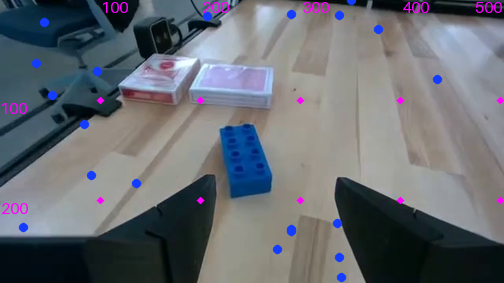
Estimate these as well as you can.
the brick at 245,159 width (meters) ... 0.03
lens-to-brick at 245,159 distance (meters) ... 0.20
